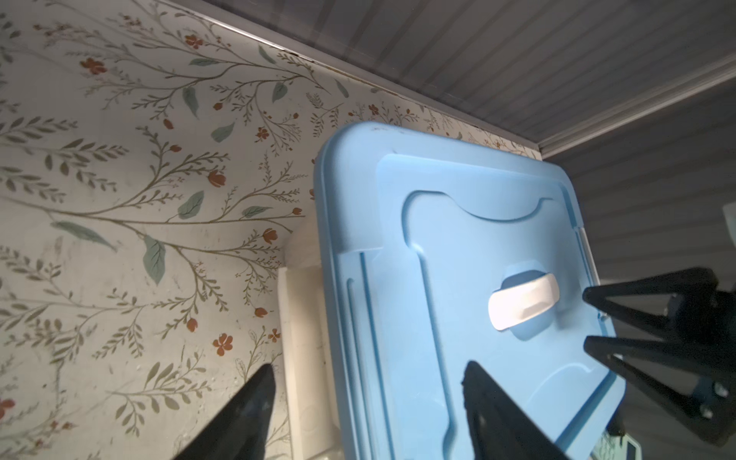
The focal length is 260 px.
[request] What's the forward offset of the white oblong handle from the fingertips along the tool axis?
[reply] 94mm.
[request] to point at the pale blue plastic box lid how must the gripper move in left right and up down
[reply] 55mm right, then 17mm up.
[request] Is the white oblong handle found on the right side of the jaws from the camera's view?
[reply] Yes.
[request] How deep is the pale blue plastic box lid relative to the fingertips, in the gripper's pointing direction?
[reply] 95mm.
